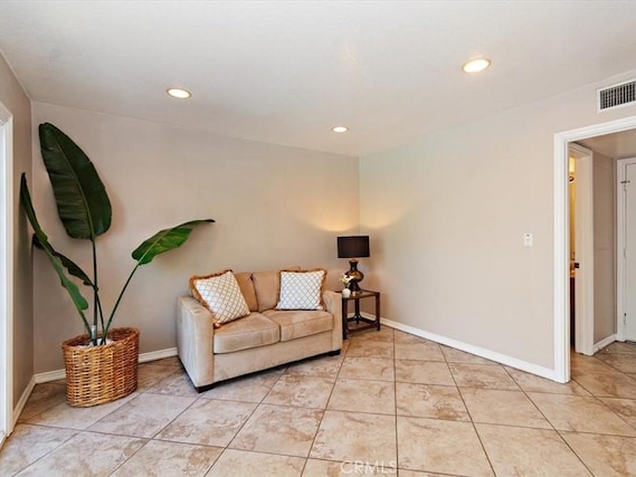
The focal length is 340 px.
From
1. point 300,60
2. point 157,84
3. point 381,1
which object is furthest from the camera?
point 157,84

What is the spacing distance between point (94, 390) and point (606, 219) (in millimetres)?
5067

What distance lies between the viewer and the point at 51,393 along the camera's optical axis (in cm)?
275

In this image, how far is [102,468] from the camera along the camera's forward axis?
1.87 meters

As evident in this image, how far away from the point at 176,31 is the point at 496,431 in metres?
3.00

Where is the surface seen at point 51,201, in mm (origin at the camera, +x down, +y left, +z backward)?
(-315, 2268, -2983)

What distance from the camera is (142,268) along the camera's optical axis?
3335mm

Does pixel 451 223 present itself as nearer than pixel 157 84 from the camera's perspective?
No

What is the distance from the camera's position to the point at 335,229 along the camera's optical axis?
4606mm

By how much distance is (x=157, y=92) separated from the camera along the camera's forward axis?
2.66 m

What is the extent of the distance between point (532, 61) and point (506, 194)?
1218mm

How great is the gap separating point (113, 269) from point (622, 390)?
4394 millimetres

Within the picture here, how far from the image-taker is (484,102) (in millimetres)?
2794

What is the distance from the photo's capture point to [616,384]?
2578 mm

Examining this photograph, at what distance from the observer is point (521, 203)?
114 inches

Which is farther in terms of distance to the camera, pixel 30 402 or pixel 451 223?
pixel 451 223

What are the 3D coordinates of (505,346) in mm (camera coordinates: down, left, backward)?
(1017, -1764, -3065)

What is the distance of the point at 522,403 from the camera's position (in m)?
2.35

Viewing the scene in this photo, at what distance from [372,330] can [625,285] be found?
2.90 meters

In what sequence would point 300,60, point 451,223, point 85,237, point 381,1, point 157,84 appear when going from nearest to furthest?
point 381,1
point 300,60
point 157,84
point 85,237
point 451,223

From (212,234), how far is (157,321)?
1.03 metres

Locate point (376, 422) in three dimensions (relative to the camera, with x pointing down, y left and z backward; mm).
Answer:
(1212, -386, -2189)

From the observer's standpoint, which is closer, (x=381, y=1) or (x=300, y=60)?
(x=381, y=1)
